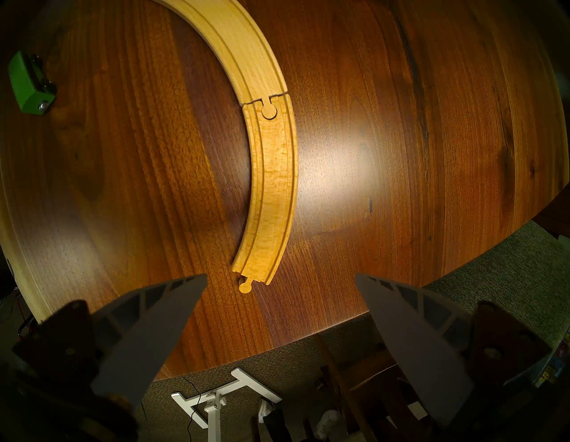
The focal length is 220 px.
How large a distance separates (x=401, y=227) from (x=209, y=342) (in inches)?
9.79

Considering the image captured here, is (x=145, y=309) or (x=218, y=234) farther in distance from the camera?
(x=218, y=234)

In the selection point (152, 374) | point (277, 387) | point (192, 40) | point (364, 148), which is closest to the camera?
point (152, 374)

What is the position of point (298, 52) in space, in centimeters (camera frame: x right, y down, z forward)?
(1.4, -14.3, 17.0)

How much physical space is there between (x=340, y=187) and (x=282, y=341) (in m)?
0.19

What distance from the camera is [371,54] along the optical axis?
7.13 inches

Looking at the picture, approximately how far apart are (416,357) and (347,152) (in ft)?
0.58

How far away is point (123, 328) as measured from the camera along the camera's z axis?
6.6 cm

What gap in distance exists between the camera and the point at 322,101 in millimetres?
185

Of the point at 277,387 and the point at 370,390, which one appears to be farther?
the point at 277,387

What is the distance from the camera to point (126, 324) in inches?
2.69

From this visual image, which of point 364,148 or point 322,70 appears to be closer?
point 322,70

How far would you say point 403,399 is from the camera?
2.256 feet

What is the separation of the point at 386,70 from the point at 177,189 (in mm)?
224

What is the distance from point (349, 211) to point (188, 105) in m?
0.17

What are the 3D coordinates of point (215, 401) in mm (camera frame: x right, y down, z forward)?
(-377, 1045, 1091)

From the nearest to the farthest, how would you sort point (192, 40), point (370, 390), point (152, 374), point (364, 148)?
point (152, 374), point (192, 40), point (364, 148), point (370, 390)

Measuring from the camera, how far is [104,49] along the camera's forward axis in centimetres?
13.6

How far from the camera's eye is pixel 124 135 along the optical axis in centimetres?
16.0

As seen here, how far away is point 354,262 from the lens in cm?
23.5

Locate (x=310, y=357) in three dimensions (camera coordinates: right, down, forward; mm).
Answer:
(180, 855, 1267)

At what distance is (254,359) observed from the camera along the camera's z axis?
1193 mm

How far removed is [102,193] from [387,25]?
0.31 metres
